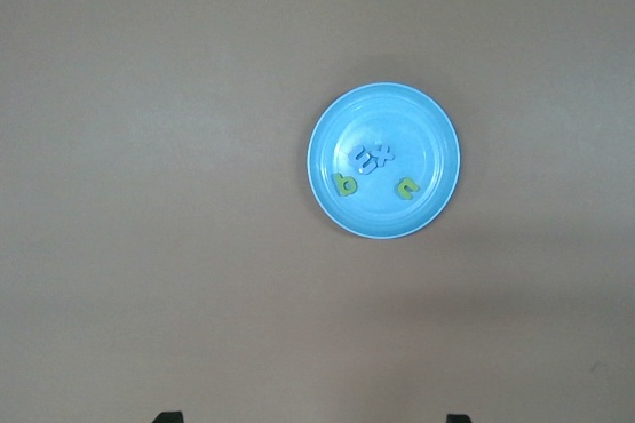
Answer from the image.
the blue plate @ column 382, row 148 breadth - 7.9 inches
